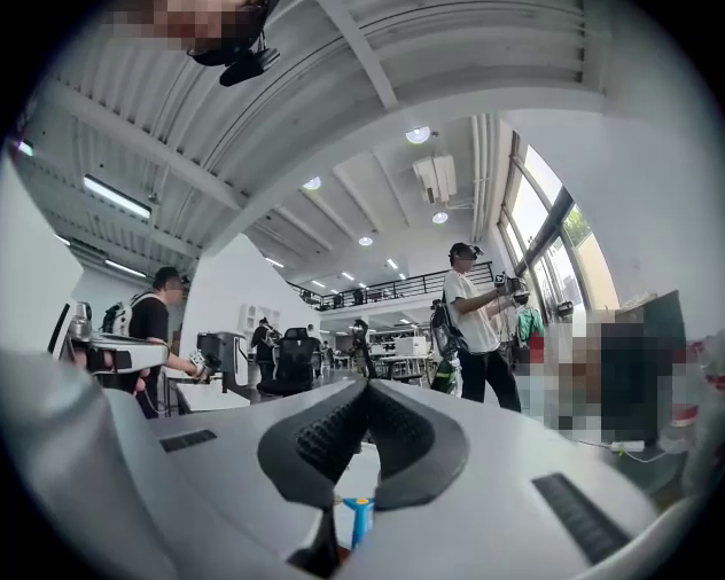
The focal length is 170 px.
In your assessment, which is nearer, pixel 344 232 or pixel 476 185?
pixel 476 185

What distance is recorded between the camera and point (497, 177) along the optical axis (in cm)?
338.1

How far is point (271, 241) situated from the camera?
7.70 metres

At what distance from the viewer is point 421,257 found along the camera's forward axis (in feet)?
22.77

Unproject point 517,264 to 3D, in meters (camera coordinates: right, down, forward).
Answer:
(4.543, -0.785, 4.023)

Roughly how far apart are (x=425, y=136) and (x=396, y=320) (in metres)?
6.60

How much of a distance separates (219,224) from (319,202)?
467.8 cm

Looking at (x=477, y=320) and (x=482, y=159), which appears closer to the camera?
(x=477, y=320)

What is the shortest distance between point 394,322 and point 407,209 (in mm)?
4827

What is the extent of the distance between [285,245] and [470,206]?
8.17 m

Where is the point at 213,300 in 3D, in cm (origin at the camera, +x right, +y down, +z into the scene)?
(-297.3, 20.3, 287.8)

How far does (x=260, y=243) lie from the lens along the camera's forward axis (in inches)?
304.39

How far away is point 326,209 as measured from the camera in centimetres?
652.3

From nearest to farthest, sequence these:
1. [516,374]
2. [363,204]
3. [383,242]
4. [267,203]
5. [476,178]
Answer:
[267,203]
[516,374]
[476,178]
[363,204]
[383,242]

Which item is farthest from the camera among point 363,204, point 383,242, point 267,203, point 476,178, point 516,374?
point 383,242

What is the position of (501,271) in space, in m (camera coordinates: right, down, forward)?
(4.641, -0.656, 4.834)

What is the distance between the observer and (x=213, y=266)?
2.96 meters

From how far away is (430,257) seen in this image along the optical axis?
6773 millimetres

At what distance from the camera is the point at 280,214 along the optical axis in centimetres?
640.3

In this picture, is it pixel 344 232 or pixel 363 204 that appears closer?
pixel 363 204

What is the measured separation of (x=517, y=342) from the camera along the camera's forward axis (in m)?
3.47

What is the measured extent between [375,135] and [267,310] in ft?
14.61

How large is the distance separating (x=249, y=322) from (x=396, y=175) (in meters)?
6.12
